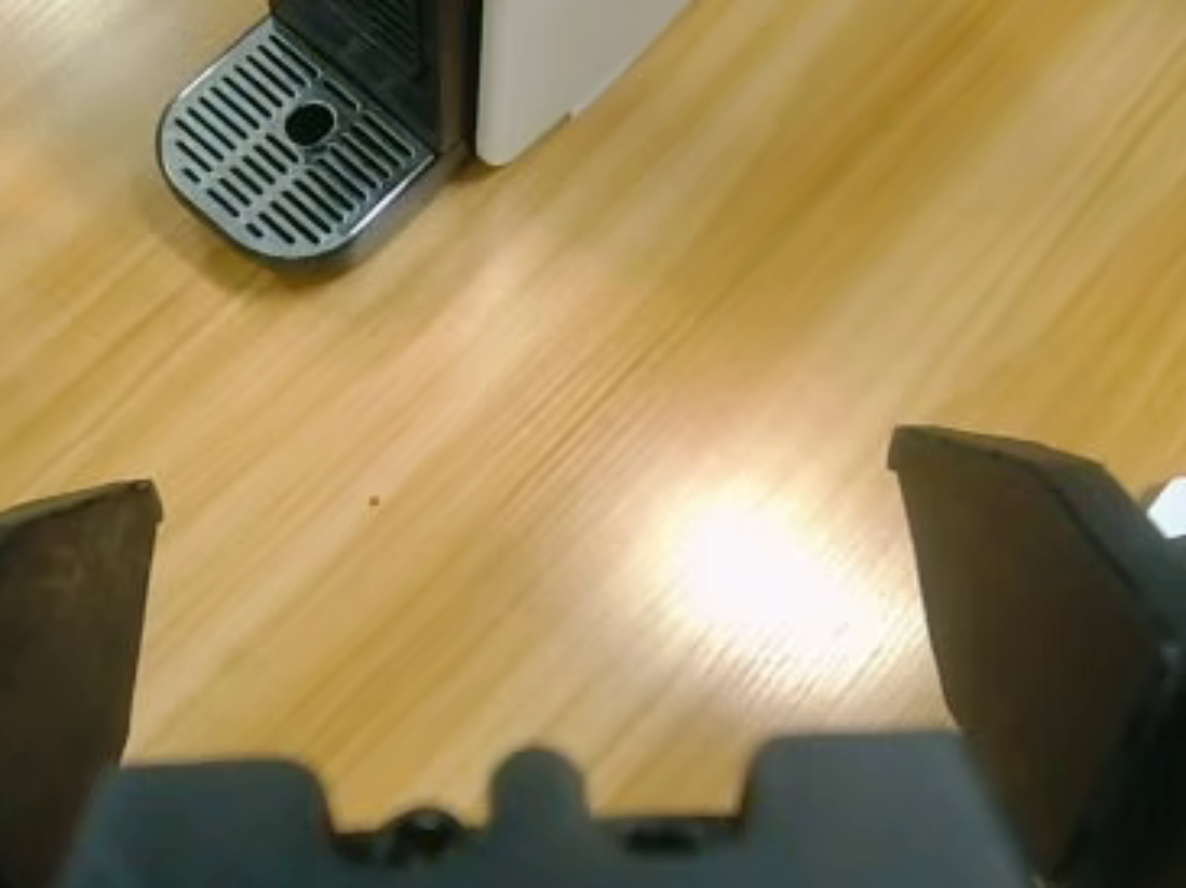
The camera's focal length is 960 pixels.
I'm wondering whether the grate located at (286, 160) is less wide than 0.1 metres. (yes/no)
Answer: yes
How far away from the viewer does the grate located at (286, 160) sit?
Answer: 13.6 inches
